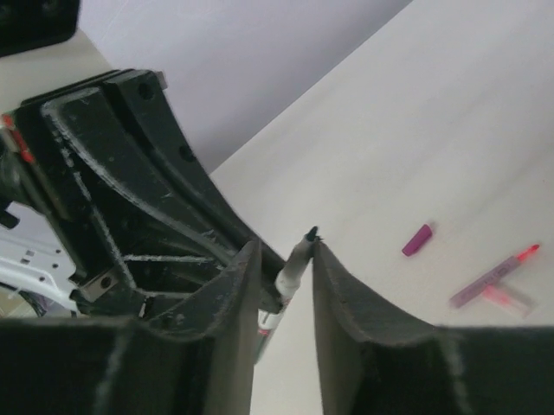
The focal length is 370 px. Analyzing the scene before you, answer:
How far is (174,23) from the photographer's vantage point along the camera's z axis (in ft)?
2.05

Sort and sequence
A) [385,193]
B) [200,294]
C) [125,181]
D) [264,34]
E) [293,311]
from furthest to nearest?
1. [264,34]
2. [385,193]
3. [293,311]
4. [125,181]
5. [200,294]

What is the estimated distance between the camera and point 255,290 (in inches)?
4.70

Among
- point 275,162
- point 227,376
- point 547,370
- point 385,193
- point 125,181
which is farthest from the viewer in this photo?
point 275,162

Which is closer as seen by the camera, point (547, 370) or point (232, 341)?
point (547, 370)

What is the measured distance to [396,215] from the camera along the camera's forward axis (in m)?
0.46

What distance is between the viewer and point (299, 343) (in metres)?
0.42

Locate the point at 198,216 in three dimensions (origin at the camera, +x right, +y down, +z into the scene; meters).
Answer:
(-0.034, 0.004, 0.165)

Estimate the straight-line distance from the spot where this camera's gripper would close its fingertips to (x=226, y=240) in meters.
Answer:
0.03

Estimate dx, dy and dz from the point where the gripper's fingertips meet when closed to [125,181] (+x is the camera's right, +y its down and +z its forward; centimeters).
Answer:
(-6.6, -2.7, 0.6)

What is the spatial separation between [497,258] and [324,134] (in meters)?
0.34

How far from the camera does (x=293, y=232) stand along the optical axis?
52.8 cm

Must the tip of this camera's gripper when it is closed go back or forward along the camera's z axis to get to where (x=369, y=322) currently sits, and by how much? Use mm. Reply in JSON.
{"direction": "back", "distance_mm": 76}

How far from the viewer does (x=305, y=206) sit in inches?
21.43

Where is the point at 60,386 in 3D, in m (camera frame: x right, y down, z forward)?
(-0.018, 0.015, 0.031)

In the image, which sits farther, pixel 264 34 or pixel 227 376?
pixel 264 34

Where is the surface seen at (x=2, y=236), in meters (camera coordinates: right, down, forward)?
(-0.303, 0.032, 0.418)

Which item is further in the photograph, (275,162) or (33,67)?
(275,162)

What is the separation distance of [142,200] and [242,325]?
0.09 metres

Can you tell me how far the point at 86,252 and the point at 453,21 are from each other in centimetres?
67.5

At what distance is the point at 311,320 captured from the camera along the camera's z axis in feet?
1.43

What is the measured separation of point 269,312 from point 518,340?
0.14m

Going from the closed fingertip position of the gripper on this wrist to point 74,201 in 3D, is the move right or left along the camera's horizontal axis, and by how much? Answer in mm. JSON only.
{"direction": "left", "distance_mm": 91}

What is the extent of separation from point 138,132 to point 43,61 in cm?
4.8

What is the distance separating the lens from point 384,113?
1.872 feet

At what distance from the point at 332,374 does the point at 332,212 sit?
0.43 meters

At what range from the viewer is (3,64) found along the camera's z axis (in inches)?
5.96
